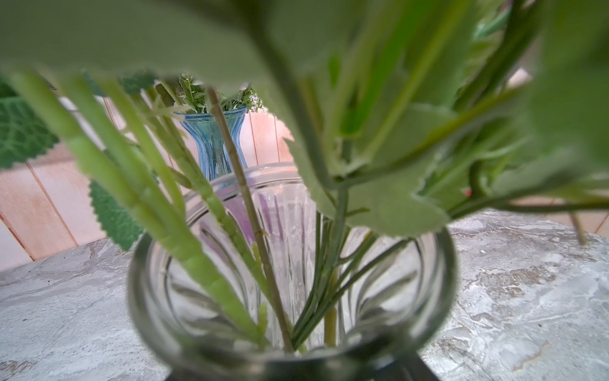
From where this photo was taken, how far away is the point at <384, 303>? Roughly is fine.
83mm

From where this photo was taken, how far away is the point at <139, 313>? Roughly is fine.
68mm

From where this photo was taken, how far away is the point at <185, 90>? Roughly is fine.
256mm

